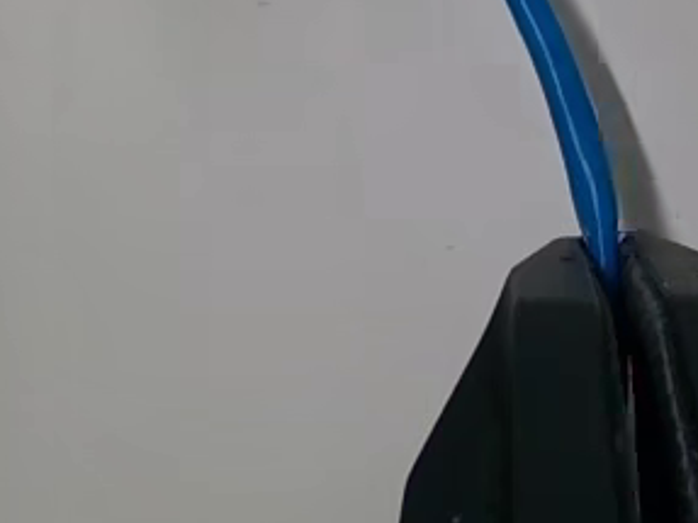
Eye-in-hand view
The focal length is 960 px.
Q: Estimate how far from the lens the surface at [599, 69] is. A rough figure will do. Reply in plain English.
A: Measured from the camera, the surface at [599, 69] is 13 centimeters away.
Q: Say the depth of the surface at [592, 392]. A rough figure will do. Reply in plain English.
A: The surface at [592, 392] lies at roughly 7 centimeters from the camera.
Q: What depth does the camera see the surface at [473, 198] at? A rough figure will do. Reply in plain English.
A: Looking through the camera, the surface at [473, 198] is about 13 centimeters away.
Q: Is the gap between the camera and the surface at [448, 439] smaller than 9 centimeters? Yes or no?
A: yes
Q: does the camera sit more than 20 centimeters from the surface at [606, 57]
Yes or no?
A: no
